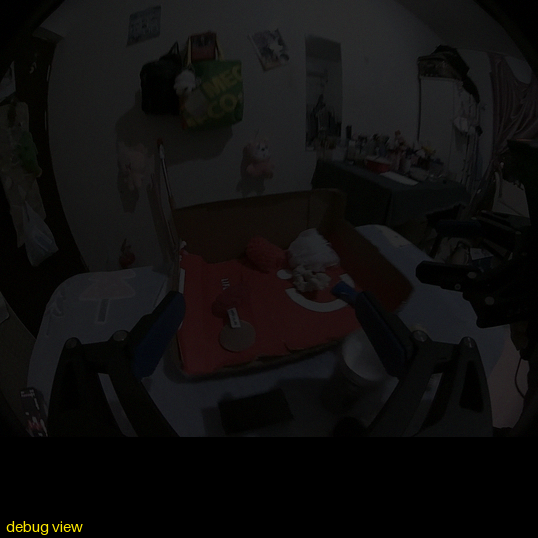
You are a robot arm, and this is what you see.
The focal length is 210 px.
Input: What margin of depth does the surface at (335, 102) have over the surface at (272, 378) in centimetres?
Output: ~94.8 cm.
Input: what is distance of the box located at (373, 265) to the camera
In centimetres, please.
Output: ~35.6 cm.
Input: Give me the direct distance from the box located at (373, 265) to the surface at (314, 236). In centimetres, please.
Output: ~13.3 cm.
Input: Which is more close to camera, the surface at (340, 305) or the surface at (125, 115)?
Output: The surface at (340, 305).
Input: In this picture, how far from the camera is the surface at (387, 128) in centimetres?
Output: ~137.4 cm.
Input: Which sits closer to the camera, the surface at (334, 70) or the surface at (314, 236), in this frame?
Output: The surface at (314, 236).
